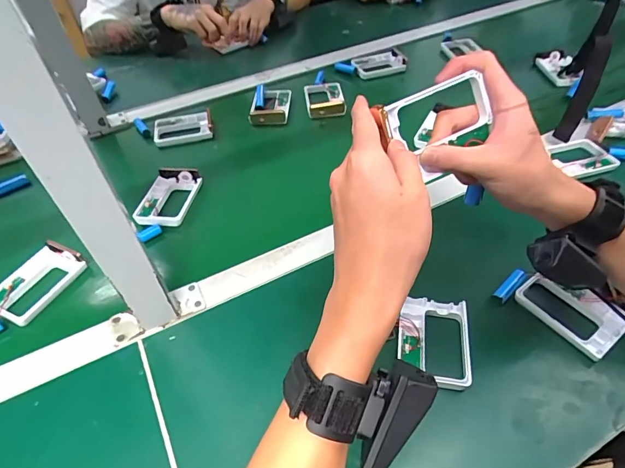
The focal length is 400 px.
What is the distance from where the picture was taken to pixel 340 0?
1225 millimetres

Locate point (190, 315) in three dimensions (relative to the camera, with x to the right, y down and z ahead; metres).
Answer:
(-0.135, 0.090, 0.445)

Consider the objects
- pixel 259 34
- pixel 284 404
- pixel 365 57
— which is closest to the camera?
pixel 284 404

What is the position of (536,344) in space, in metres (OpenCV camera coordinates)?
(0.226, 0.112, 0.406)

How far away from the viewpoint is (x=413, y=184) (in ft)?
0.833

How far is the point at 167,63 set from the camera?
0.959 metres

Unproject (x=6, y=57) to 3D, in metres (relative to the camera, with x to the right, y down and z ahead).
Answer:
(-0.172, -0.099, 0.226)

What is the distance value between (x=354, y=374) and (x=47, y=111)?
0.809 ft

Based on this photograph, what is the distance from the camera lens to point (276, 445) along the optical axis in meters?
0.231

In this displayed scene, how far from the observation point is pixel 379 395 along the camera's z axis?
0.845ft

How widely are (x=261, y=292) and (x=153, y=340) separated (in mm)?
124

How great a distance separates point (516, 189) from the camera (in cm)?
31.5

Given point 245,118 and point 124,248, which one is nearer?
point 124,248

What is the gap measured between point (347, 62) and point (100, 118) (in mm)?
500

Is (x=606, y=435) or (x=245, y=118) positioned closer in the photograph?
(x=606, y=435)

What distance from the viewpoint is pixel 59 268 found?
507mm

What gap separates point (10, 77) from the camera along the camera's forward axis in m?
0.232

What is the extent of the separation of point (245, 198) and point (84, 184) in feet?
1.254

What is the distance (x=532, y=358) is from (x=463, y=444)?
0.372 ft

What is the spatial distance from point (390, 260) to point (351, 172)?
61 mm

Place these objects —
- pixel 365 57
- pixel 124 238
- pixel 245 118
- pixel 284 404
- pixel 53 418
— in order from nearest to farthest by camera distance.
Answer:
pixel 284 404, pixel 124 238, pixel 53 418, pixel 245 118, pixel 365 57

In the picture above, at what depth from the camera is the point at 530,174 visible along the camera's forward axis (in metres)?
0.314

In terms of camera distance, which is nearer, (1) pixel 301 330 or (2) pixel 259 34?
(1) pixel 301 330
